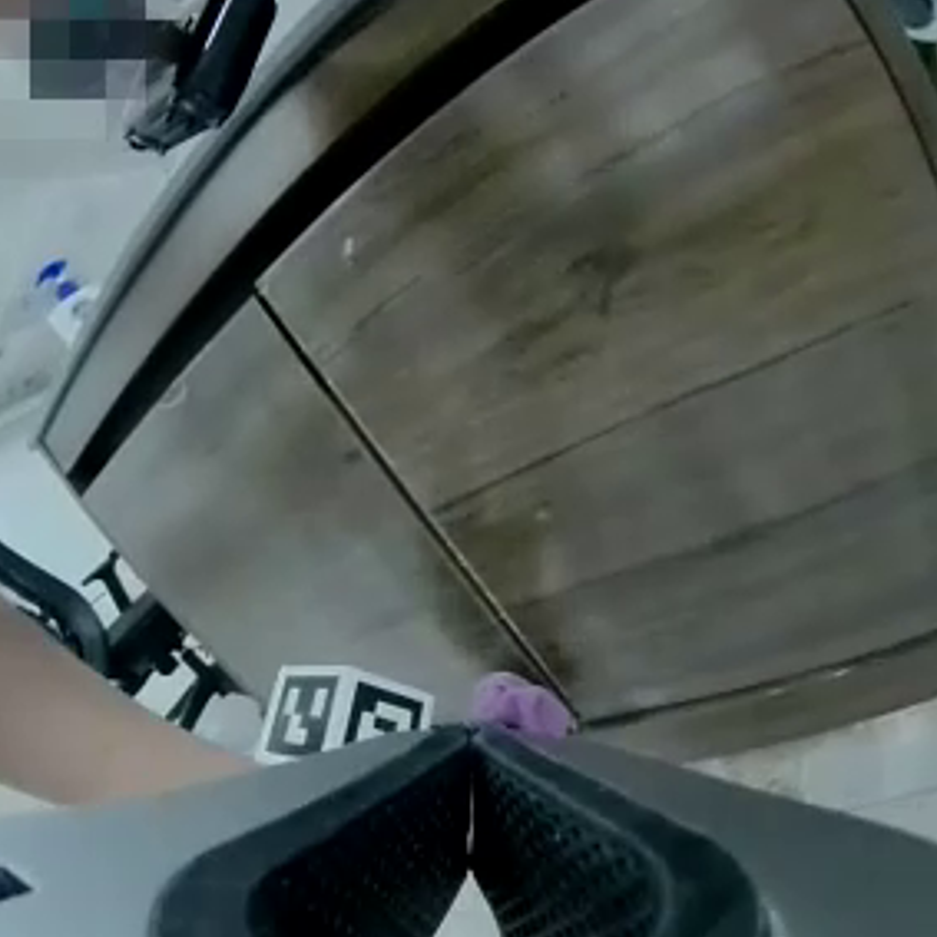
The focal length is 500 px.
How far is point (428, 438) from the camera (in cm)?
32.1
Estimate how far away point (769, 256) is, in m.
0.211
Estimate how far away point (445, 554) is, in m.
0.365
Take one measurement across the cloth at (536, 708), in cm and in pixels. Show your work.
Actual span ~ 8.5 cm
Edges: (474, 692), (573, 718)
Span in the image = sqrt((573 - 474)**2 + (718 - 692)**2) = 102 px
